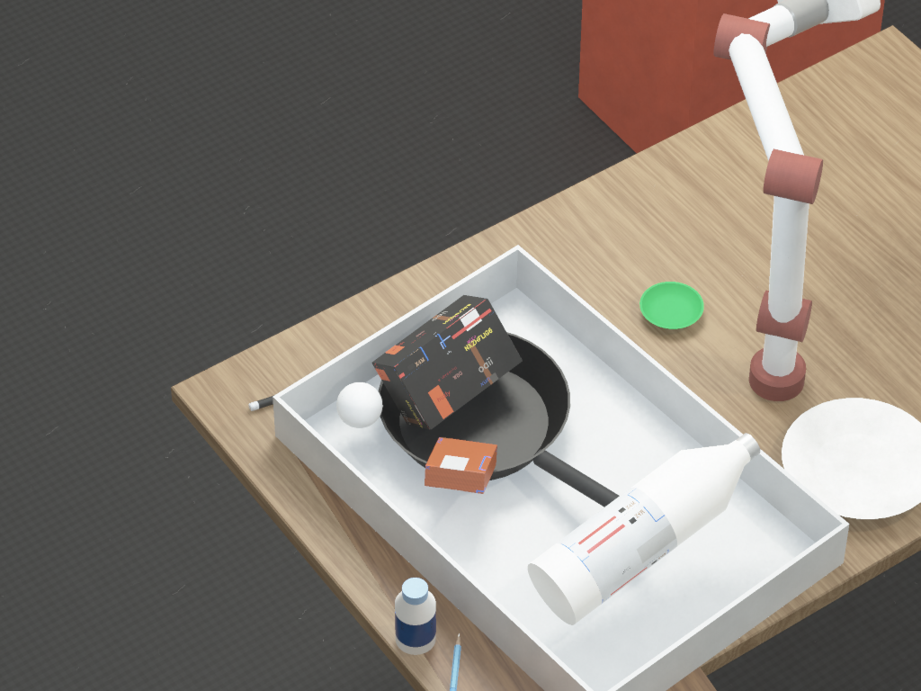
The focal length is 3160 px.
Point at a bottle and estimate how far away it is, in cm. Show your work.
Location: (639, 528)
Endpoints: (543, 600), (755, 441)
Size in pixels = sqrt((755 - 543)^2 + (600 - 441)^2) = 265 px
Physical size ≈ 31.9 cm
Depth = focal length * physical size / size in pixels = 3160 * 31.9 / 265 = 380.4 cm
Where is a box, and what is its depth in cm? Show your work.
Location: (460, 465)
Endpoints: (427, 460), (493, 469)
Size in pixels = sqrt((493 - 427)^2 + (469 - 460)^2) = 67 px
Physical size ≈ 8.0 cm
Depth = focal length * physical size / size in pixels = 3160 * 8.0 / 67 = 377.3 cm
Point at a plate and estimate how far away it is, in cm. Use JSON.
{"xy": [857, 457], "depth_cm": 392.2}
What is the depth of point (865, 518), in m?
3.832
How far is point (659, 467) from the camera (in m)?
3.731
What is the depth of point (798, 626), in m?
4.538
